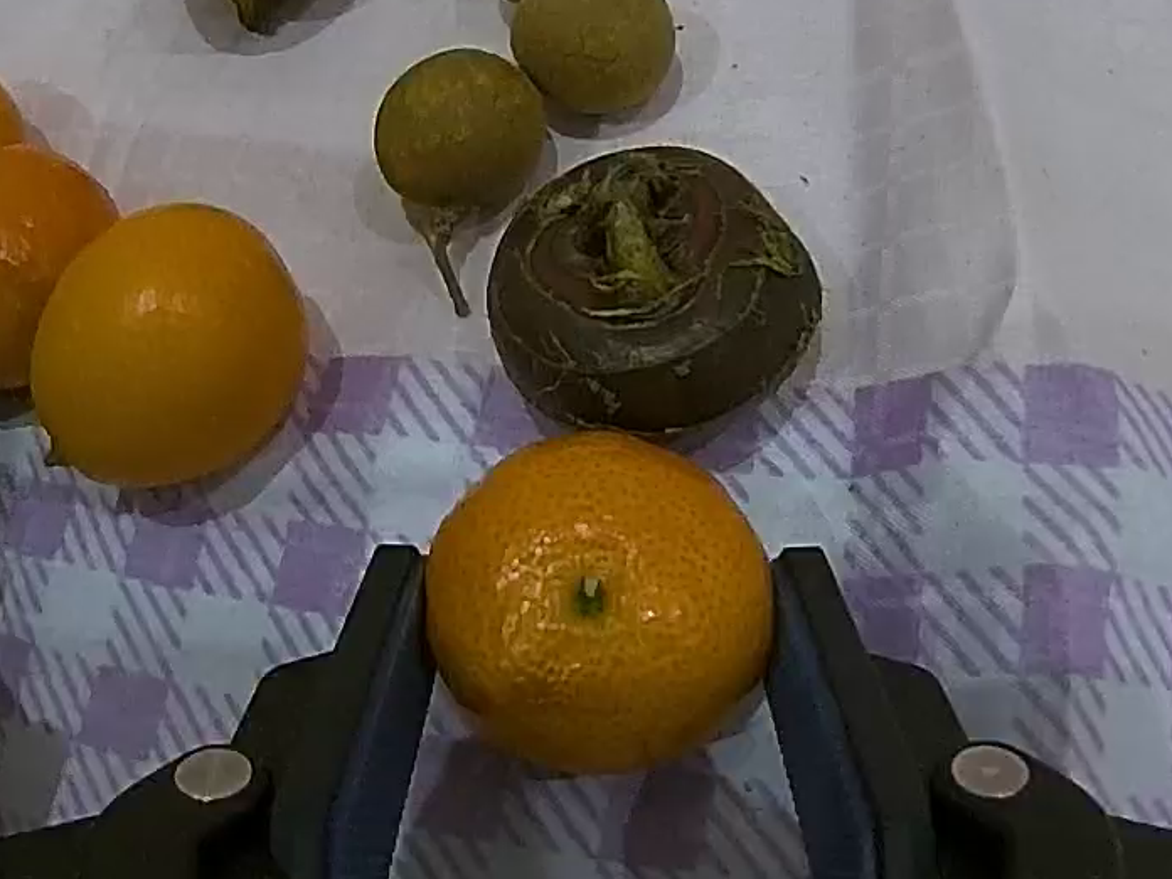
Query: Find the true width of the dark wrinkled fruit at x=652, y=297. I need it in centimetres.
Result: 4.0 cm
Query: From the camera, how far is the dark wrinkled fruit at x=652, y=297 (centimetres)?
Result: 12.4 cm
